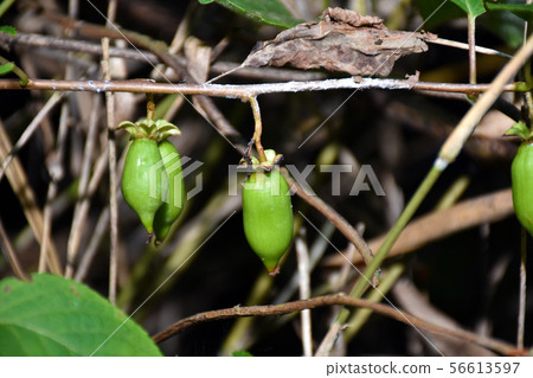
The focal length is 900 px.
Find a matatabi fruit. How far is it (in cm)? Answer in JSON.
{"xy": [173, 192], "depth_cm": 22.5}
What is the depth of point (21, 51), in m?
0.33
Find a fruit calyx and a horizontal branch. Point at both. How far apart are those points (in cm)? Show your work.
Fruit calyx: pixel (149, 129), depth ~ 22.2 cm
Horizontal branch: pixel (336, 301), depth ~ 22.8 cm
Difference in the image plane ~ 6.3 cm
Depth difference = 22.8 - 22.2 = 0.6 cm
Total distance = sqrt(difference in the image plane**2 + depth difference**2) = sqrt(6.3**2 + 0.6**2) = 6.3 cm
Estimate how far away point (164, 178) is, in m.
0.22
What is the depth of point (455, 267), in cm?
32.9
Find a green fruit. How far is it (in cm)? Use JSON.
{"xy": [268, 216], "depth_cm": 21.7}
